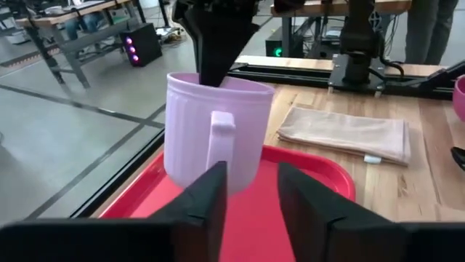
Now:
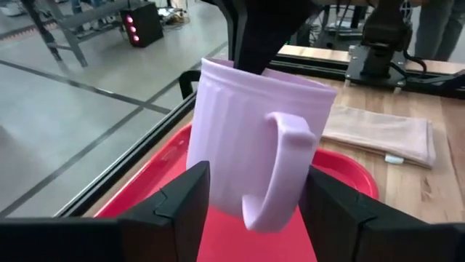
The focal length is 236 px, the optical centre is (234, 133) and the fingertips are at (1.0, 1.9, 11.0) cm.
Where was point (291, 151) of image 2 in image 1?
[221, 139]
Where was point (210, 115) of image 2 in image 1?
[173, 122]
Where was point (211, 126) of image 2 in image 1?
[175, 133]
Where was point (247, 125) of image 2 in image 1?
[200, 127]
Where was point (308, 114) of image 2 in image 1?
[248, 114]
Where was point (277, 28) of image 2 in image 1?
[230, 44]
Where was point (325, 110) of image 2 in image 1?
[264, 109]
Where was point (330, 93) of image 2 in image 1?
[264, 95]
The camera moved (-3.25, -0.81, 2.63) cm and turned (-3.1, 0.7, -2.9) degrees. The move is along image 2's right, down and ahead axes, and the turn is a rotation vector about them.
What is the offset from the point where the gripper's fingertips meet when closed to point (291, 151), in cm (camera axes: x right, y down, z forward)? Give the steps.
Match in image 1: (221, 139)
Lens distortion: small
With the camera's turn undone = (221, 139) rotated by (3.1, -0.7, 2.9) degrees = (218, 125)
Parallax in x = 218 - 291 = -73 px
Pixels from centre = 218 - 234 = -16 px
Depth = (focal length * move right - pixels from centre * move ahead) / parallax = (236 * (-3.25) - (-16) * 2.63) / (-73) = (-767 - (-42.08)) / (-73) = -724.92 / (-73) = 9.9 cm
Right of the camera = (x - centre x) * depth / focal length = (291 - 234) * 9.9 / 236 = 2.4 cm
Down from the camera = (y - centre y) * depth / focal length = (151 - 133) * 9.9 / 236 = 0.8 cm
From the fingertips = (right, down, depth) - fingertips = (2.4, 0.8, 9.9) - (1.0, 1.9, 11.0) = (1.4, -1.1, -1.1) cm
Is that point where the fingertips would close? maybe
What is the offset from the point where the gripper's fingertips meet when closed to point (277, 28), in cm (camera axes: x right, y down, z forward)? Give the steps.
Match in image 1: (230, 44)
Lens distortion: small
With the camera's turn undone = (230, 44) rotated by (3.1, -0.7, 2.9) degrees = (232, 29)
Parallax in x = 232 - 277 = -45 px
Pixels from centre = 232 - 234 = -2 px
Depth = (focal length * move right - pixels from centre * move ahead) / parallax = (236 * (-3.25) - (-2) * 2.63) / (-45) = (-767 - (-5.26)) / (-45) = -761.74 / (-45) = 16.9 cm
Right of the camera = (x - centre x) * depth / focal length = (277 - 234) * 16.9 / 236 = 3.1 cm
Down from the camera = (y - centre y) * depth / focal length = (28 - 133) * 16.9 / 236 = -7.5 cm
From the fingertips = (right, down, depth) - fingertips = (3.1, -7.5, 16.9) - (1.0, 1.9, 11.0) = (2.1, -9.4, 5.9) cm
Is that point where the fingertips would close? no
